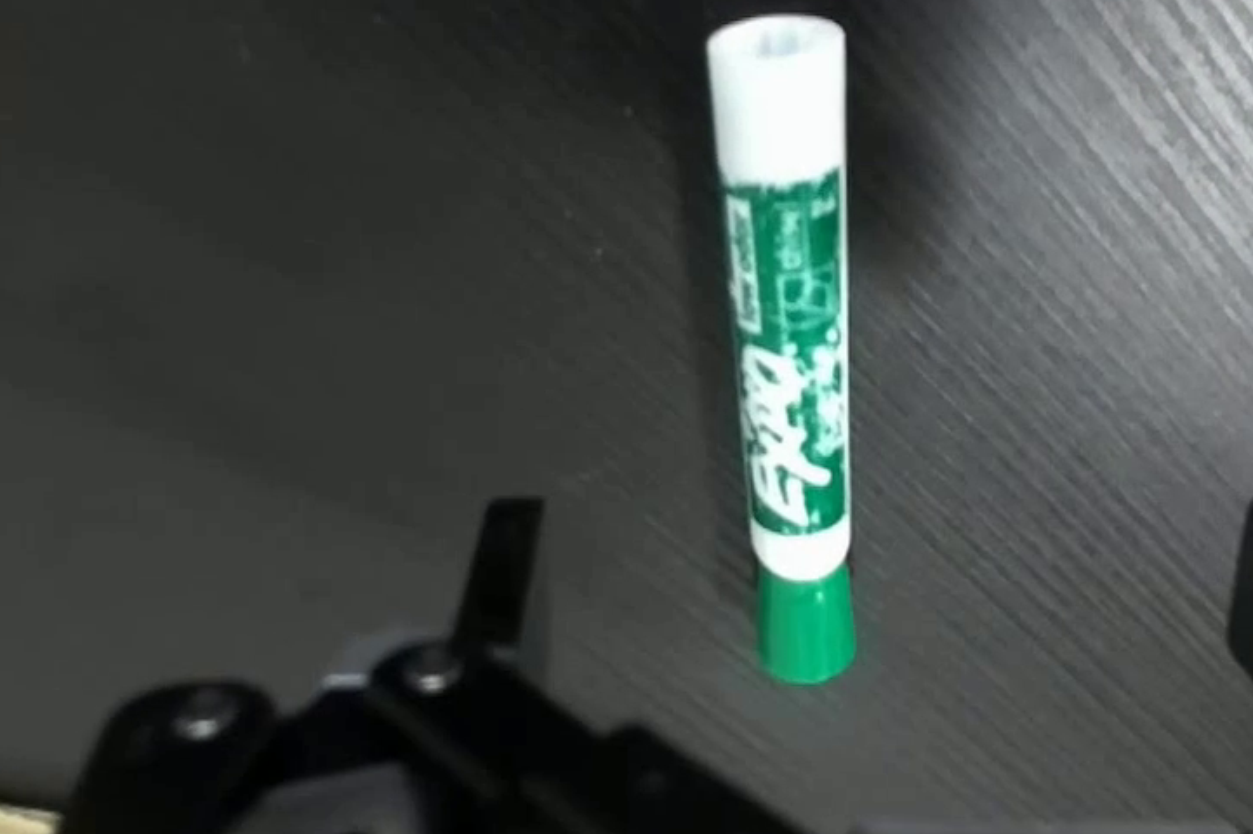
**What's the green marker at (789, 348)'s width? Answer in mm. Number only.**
17

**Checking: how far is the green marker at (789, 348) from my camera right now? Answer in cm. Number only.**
18.7

